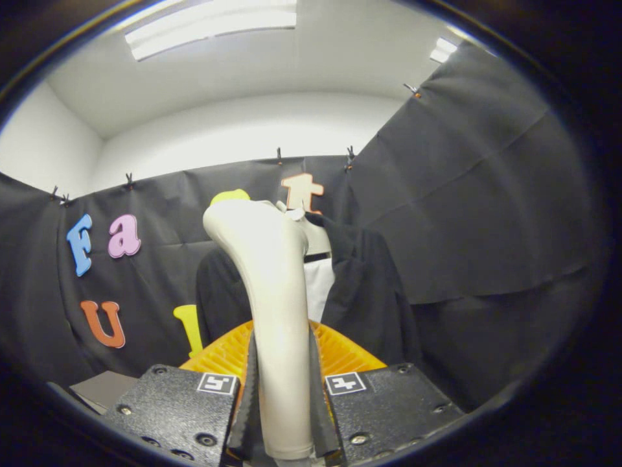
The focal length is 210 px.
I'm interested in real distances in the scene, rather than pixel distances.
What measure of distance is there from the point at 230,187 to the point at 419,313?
0.974m

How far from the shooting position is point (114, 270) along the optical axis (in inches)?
23.60

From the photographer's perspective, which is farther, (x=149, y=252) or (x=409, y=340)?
(x=149, y=252)

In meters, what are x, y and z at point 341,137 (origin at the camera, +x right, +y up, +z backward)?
(0.200, 0.671, -1.150)

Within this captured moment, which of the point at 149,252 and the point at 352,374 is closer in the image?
the point at 352,374

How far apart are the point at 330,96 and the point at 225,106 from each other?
821mm

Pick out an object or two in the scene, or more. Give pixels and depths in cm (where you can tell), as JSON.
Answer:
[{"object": "pale mannequin", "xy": [317, 239], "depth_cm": 40.3}, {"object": "cream plastic garment steamer", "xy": [271, 292]}]

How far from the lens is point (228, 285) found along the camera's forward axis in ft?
1.071

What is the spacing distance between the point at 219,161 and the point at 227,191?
239 millimetres

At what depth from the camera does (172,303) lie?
0.656 m

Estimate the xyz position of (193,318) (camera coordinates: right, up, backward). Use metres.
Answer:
(-0.444, -0.380, -0.646)

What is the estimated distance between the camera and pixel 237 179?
882mm

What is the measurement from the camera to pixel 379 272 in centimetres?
38.8

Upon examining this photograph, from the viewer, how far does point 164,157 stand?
3.119 ft

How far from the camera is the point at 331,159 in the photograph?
1.061 m

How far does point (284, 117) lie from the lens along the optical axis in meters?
1.138

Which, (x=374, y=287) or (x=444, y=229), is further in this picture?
(x=444, y=229)

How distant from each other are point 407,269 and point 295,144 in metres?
0.907
